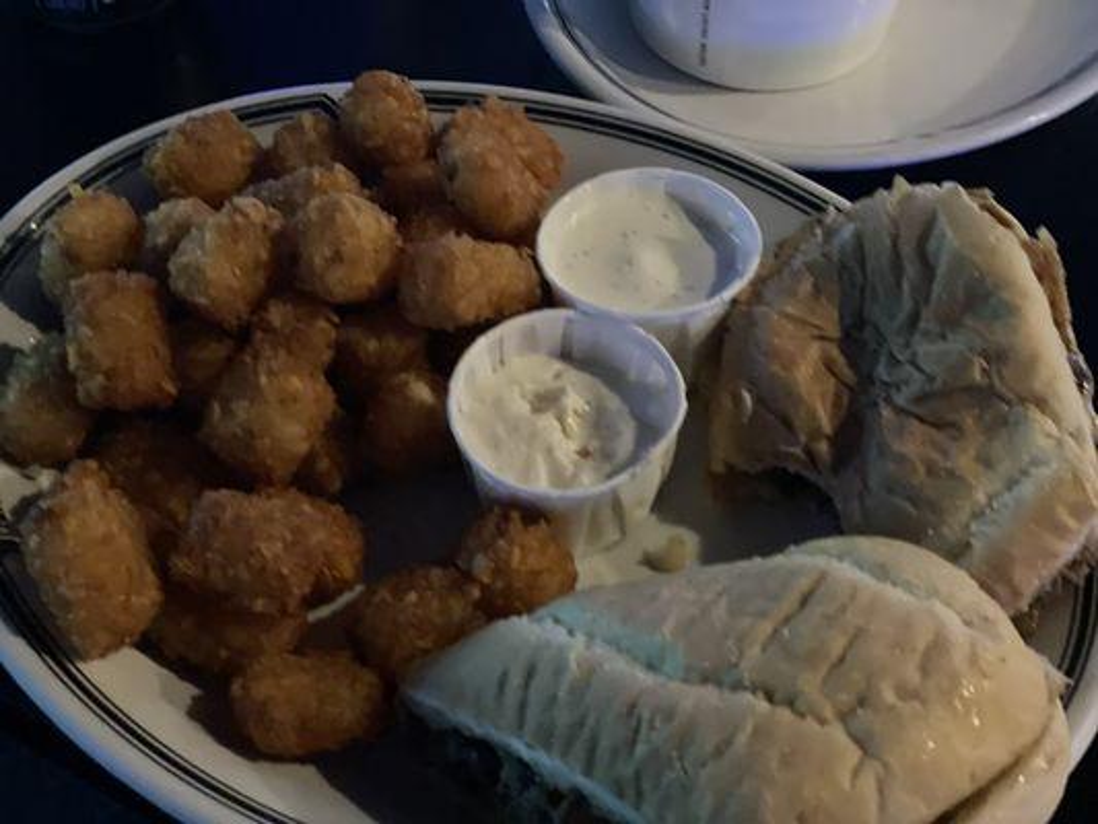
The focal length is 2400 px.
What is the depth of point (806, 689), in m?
0.473
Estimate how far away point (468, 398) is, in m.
0.558
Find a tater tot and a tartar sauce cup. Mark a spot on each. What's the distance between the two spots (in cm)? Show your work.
Tater tot: pixel (91, 563), depth: about 51.9 cm
Tartar sauce cup: pixel (629, 384), depth: about 56.7 cm
Difference in the image plane: about 12.4 cm
Depth difference = 56.7 - 51.9 = 4.8 cm
Straight-line distance = sqrt(difference in the image plane^2 + depth difference^2) = sqrt(12.4^2 + 4.8^2) = 13.3 cm
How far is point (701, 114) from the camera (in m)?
0.663
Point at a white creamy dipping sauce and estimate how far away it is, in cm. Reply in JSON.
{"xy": [639, 252], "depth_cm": 58.8}
